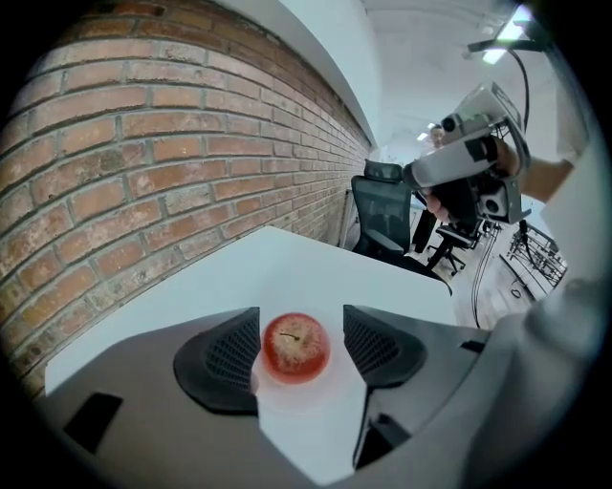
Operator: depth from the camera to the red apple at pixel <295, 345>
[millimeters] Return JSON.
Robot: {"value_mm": 119}
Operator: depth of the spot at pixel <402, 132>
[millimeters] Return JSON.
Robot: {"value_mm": 2484}
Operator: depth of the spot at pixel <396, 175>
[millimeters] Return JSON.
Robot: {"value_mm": 913}
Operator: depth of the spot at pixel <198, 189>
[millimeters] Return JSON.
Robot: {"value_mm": 280}
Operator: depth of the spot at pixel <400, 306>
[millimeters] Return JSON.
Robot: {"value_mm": 239}
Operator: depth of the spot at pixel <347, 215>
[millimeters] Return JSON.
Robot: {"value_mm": 1551}
